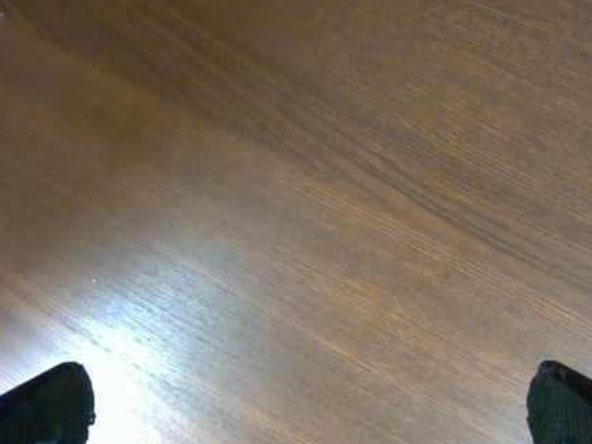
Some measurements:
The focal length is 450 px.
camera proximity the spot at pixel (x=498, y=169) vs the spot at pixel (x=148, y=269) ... the spot at pixel (x=498, y=169)
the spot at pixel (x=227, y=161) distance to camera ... 31 centimeters
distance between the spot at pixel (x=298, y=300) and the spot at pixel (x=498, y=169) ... 15 centimeters
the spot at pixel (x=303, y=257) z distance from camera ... 30 centimeters
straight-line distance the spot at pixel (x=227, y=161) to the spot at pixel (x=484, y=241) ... 17 centimeters
